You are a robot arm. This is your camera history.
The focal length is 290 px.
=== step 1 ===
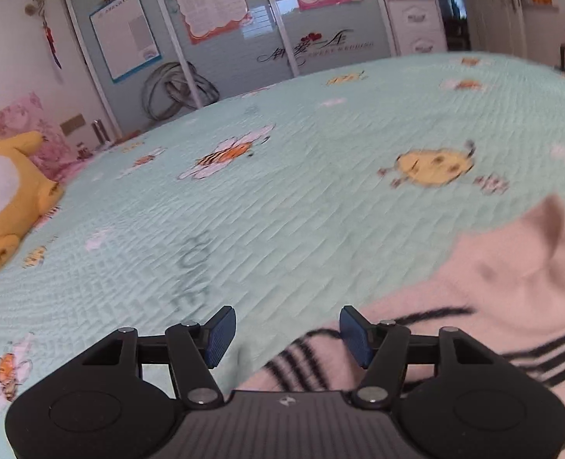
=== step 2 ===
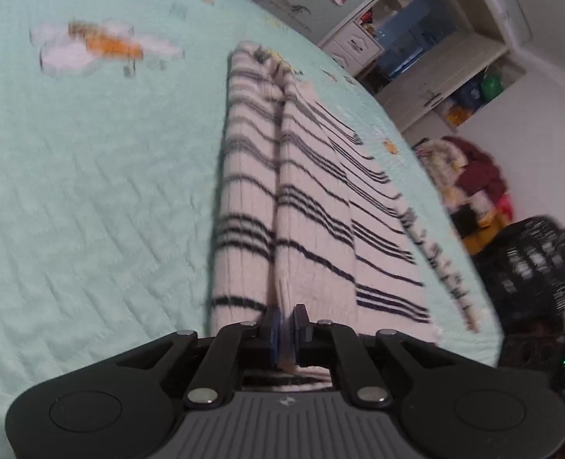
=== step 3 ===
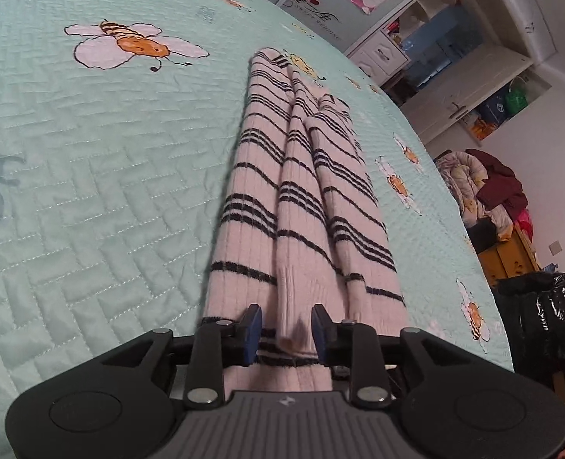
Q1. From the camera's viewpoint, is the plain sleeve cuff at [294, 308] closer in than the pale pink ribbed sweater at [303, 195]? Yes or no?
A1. Yes

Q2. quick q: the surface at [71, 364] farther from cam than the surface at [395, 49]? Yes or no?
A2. No

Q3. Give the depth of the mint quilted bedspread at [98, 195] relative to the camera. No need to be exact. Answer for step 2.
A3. 0.13 m

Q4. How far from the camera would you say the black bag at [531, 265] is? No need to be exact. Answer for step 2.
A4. 0.88 m

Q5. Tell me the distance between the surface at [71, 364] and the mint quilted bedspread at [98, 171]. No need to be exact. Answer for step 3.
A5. 0.12 m

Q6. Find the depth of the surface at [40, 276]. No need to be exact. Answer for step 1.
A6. 0.38 m

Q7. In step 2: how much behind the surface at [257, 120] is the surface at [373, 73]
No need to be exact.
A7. 3.51 m

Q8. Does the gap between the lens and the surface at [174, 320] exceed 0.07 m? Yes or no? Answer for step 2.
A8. Yes

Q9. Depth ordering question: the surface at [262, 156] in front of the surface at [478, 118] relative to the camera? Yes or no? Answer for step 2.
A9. Yes

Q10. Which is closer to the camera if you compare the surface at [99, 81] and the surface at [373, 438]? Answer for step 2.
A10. The surface at [373, 438]

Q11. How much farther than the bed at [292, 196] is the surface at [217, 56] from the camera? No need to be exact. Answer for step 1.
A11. 1.30 m

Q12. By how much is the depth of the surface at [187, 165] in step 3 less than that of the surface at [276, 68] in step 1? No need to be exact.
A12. 1.47 m

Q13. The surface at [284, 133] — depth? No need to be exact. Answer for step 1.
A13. 0.48 m

